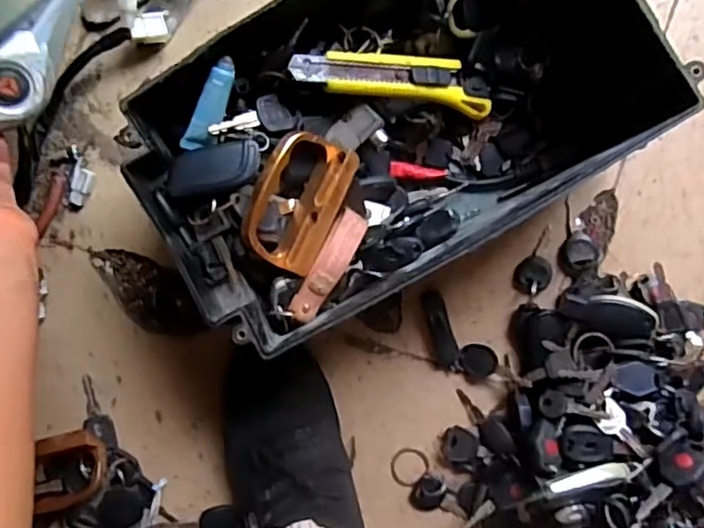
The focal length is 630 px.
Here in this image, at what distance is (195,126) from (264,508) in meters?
0.284

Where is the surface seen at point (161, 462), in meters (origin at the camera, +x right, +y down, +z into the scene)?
(-0.163, 0.170, 0.536)

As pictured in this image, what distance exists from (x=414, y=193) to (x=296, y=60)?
152 mm

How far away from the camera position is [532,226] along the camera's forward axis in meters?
0.537

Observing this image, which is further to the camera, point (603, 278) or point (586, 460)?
point (603, 278)

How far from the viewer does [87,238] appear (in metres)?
0.536

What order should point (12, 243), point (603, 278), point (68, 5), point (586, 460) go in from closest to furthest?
point (12, 243) < point (68, 5) < point (586, 460) < point (603, 278)

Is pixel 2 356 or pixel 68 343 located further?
pixel 68 343

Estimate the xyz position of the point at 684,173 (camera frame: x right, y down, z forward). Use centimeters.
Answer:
(27.8, -7.5, 53.9)

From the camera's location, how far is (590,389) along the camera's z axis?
1.597 ft

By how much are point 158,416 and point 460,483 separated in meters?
0.262

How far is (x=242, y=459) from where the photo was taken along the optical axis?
1.628 ft

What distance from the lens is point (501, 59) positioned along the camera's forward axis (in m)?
0.501

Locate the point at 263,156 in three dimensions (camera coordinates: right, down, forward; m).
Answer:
(-0.062, -0.076, 0.444)

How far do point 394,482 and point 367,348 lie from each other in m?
0.115

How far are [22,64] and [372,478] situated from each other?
1.346 feet

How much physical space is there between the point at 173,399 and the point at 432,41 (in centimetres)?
36.5

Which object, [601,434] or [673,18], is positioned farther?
[673,18]

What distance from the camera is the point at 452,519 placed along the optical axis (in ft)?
1.768

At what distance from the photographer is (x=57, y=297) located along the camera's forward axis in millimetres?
536

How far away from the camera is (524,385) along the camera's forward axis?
1.684 ft

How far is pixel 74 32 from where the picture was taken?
538 mm

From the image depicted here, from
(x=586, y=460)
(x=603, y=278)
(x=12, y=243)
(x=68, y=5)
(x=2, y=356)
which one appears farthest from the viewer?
(x=603, y=278)
